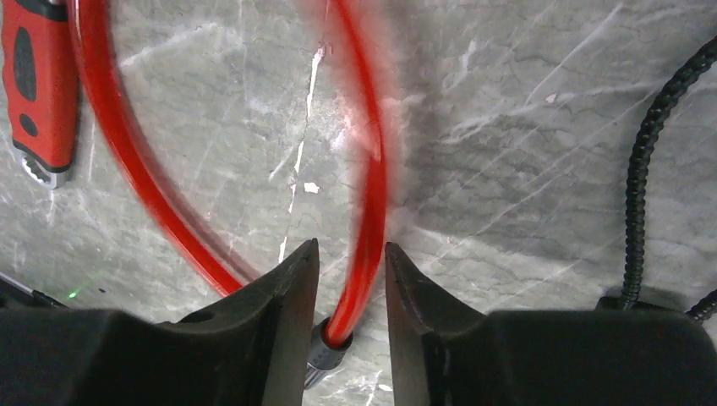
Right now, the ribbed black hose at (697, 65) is 12.3 centimetres from the gripper tips.
